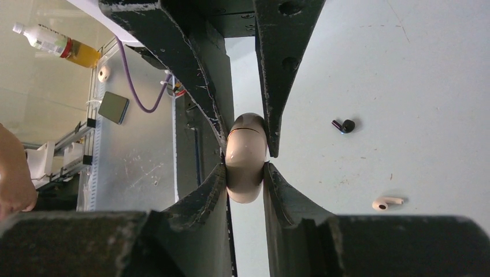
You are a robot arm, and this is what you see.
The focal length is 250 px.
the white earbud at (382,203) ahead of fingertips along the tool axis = 0.037 metres
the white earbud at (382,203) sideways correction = right 0.150 metres
